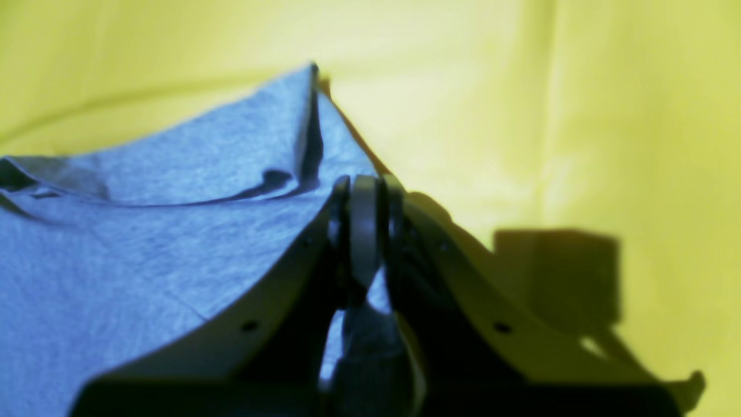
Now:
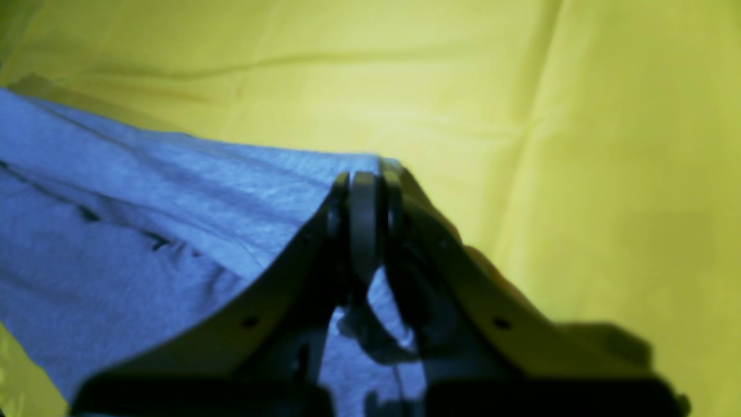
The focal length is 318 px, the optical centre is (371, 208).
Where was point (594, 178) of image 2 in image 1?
[626, 240]
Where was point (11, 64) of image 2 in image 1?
out of view
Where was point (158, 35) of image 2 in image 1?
out of view
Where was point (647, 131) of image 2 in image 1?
[690, 147]
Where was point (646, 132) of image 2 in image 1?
[688, 149]
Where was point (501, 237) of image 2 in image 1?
hidden
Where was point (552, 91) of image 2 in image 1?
[530, 102]
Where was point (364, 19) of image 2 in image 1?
[218, 27]
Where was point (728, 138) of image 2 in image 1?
out of view
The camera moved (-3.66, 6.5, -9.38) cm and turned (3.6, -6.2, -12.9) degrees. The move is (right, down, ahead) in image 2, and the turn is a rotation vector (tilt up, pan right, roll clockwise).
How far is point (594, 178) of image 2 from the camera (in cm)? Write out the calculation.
Same point in image 1: (626, 240)
Lens distortion: small
Without the rotation = (626, 240) rotated by (-3.6, 6.2, 12.9) degrees = (674, 332)
Parallax in y = 332 - 178 = 154 px
Pixels from centre = 332 - 208 = 124 px
Depth = (focal length · move down - pixels from centre · move ahead) / parallax = (318 · 6.5 - 124 · (-9.38)) / 154 = (2067 - (-1163.12)) / 154 = 3230.12 / 154 = 21.0 cm
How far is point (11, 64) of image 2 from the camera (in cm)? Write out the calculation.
Same point in image 1: out of view, so can't triangulate
Estimated depth ≈ 41.1 cm
